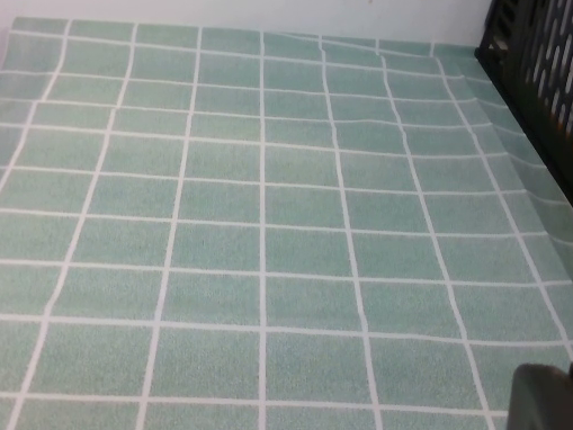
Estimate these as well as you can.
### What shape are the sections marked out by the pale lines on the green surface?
They are roughly square, though the camera's angle skews them a little.

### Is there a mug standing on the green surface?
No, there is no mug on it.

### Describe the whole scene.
A green surface with a grid of white lines fills most of the view, with a pale strip behind it. A black object with a mesh-like pattern stands at the upper right, and a dark, blurry shape pokes in at the lower right corner. The middle of the surface is empty.

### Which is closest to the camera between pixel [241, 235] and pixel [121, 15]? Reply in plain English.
Out of pixel [241, 235] and pixel [121, 15], closest to the camera is pixel [241, 235].

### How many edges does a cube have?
A cube has 12 edges.

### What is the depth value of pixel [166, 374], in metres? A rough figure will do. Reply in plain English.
From where the picture was taken, pixel [166, 374] is about 0.30 m away.

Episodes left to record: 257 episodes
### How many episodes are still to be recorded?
There are 257 episodes left to record.

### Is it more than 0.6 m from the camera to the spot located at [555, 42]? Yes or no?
no

